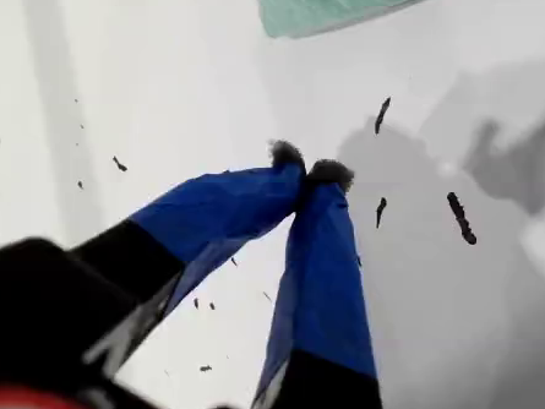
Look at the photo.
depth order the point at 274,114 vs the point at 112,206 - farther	the point at 112,206
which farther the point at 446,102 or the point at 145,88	the point at 145,88
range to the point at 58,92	286 mm
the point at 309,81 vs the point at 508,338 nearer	the point at 508,338
